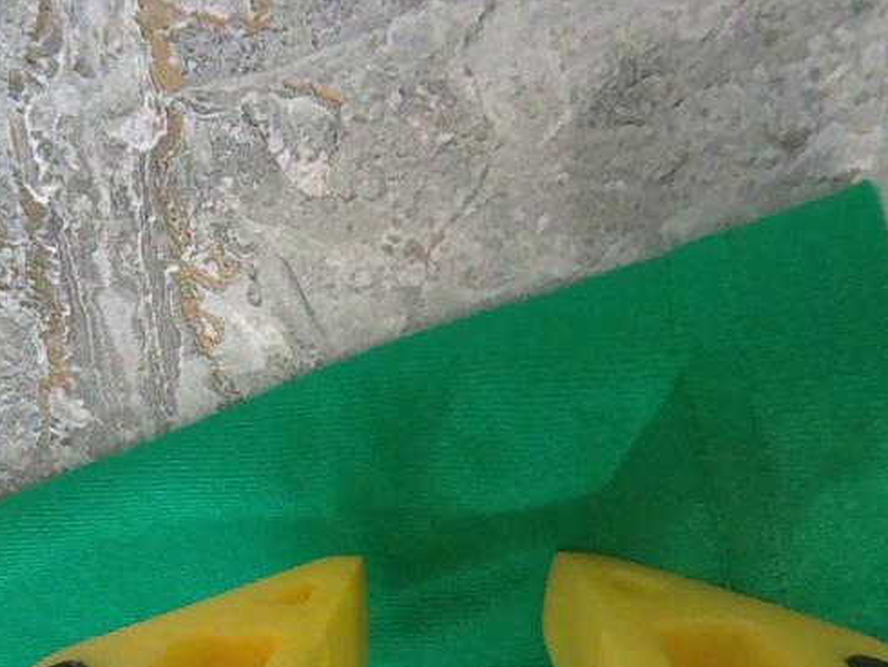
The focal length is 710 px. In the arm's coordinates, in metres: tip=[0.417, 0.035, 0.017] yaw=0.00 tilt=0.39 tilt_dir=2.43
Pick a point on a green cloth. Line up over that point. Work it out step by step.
Green cloth: at (729, 412)
Where the gripper would land: (472, 576)
Offset right in the image ≈ 0.032 m
Offset up in the image ≈ 0.026 m
Image right, in the arm's axes = (cos(yaw), sin(yaw)) = (cos(0.00), sin(0.00)) = (1.000, 0.000)
Image up, in the arm's axes = (-sin(yaw), cos(yaw)) = (0.000, 1.000)
Move = offset right × image right + offset up × image up = 0.032 × (1.000, 0.000) + 0.026 × (0.000, 1.000) = (0.032, 0.026) m
Goal = tip + move = (0.417, 0.035) + (0.032, 0.026) = (0.449, 0.061) m
Length of the move = √(0.032² + 0.026²) = 0.041 m
Lined up already (within 0.02 m)? 0.041 ≥ 0.02, so no
